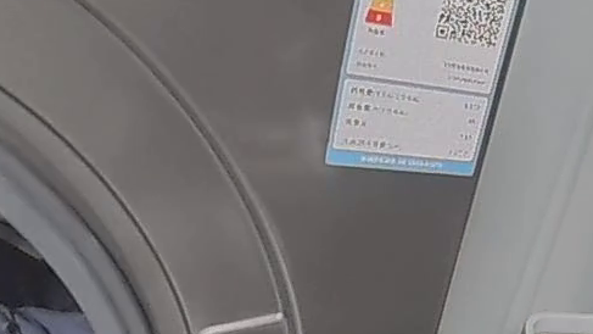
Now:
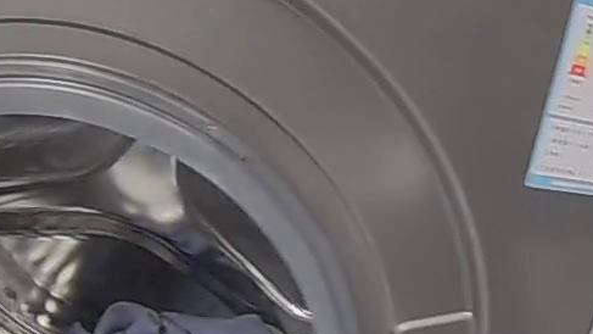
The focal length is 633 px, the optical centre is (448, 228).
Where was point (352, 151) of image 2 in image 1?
[112, 132]
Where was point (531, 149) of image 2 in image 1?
[330, 119]
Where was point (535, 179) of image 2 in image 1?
[338, 156]
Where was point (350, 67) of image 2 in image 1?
[92, 31]
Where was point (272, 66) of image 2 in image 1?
[5, 36]
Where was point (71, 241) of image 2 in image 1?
out of view
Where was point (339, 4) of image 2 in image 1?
out of view
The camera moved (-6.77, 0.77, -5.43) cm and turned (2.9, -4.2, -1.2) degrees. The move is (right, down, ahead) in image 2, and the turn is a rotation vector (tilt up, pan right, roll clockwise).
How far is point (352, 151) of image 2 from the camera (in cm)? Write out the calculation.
Match in image 1: (112, 132)
Lens distortion: too large to triangulate
Estimated depth ≈ 29.1 cm
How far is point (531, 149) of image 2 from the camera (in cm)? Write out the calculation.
Match in image 1: (330, 119)
Lens distortion: small
With the camera's turn undone = (330, 119) rotated by (-2.9, 4.2, 1.2) degrees = (380, 151)
Parallax in x = 380 - 531 = -151 px
Pixels from centre = 380 - 448 = -68 px
Depth = (focal length * move right - pixels from centre * move ahead) / parallax = (633 * (-6.77) - (-68) * (-5.43)) / (-151) = (-4285.41 - 369.24) / (-151) = -4654.65 / (-151) = 30.8 cm
